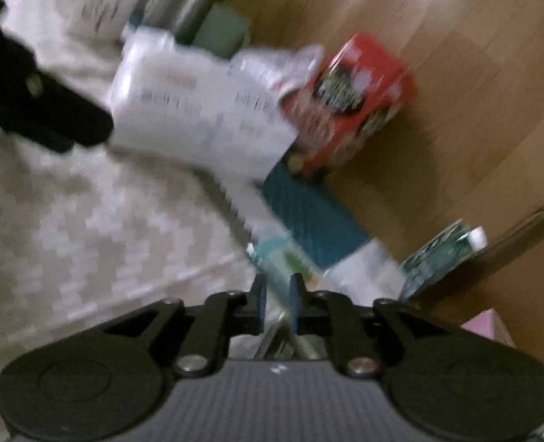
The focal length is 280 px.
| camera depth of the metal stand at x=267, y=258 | can't see any metal stand |
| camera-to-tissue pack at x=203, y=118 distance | 196 mm |
